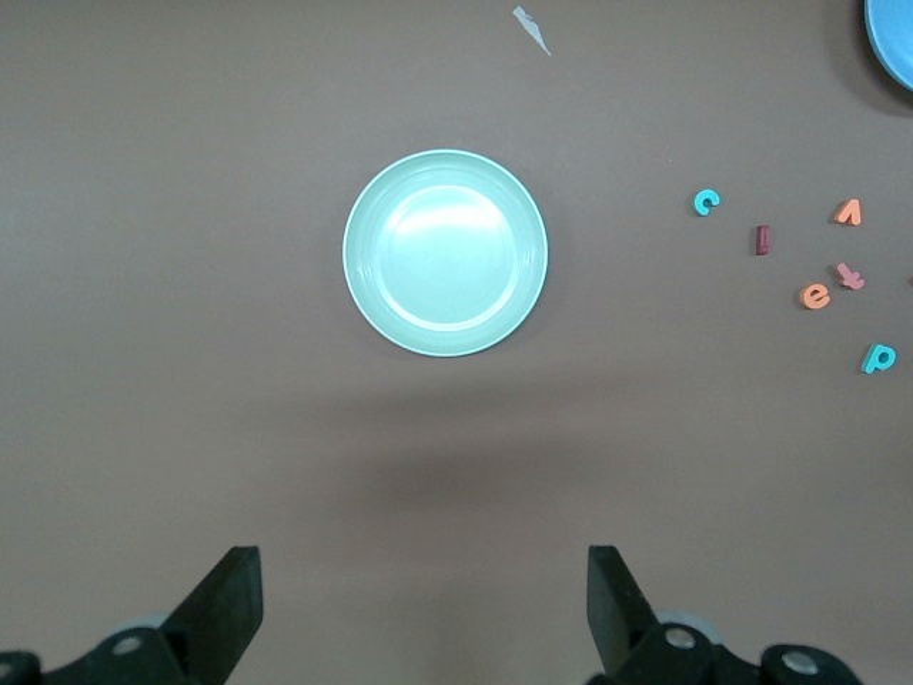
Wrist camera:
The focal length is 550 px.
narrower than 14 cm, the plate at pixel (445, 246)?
No.
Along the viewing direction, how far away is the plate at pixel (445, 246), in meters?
0.550 m.
